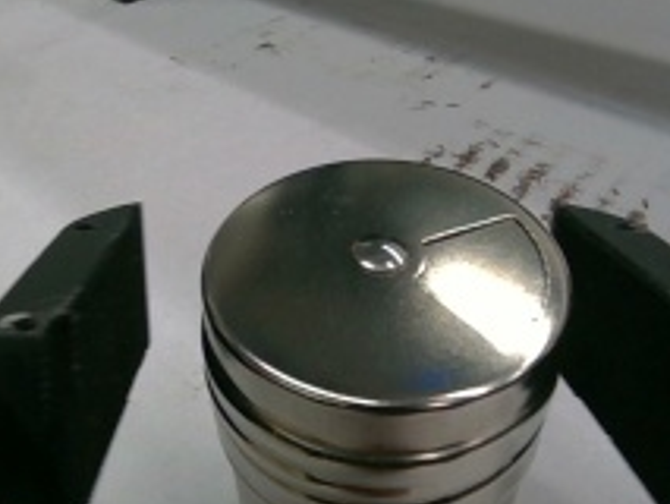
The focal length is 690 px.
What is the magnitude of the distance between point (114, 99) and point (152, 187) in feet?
0.234

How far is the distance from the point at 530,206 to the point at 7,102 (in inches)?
8.32

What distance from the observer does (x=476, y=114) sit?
25.7cm

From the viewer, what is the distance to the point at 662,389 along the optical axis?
0.078m

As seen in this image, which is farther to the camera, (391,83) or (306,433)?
(391,83)

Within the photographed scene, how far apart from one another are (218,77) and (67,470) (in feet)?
0.785

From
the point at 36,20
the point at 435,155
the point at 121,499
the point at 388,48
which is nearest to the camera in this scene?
the point at 121,499

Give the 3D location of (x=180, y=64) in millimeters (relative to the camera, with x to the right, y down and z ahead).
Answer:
(-69, -84, 298)

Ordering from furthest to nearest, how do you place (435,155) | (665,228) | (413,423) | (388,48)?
1. (388,48)
2. (435,155)
3. (665,228)
4. (413,423)

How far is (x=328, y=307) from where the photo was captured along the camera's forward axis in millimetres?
72

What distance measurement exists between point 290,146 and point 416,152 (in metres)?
0.044

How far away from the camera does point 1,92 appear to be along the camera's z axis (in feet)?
0.921

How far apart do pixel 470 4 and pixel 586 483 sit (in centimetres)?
26.3

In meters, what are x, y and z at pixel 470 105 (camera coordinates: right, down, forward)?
(0.051, -0.056, 0.263)

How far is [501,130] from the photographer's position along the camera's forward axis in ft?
0.816

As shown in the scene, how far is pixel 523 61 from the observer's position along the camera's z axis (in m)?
0.292

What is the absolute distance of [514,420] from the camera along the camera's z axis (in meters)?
0.068

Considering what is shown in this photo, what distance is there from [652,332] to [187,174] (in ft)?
0.580

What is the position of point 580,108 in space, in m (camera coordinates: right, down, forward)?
(0.091, -0.054, 0.259)

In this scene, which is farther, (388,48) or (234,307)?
(388,48)

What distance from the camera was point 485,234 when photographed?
79mm

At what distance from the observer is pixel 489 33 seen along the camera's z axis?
12.38 inches

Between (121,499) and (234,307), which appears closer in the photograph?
(234,307)
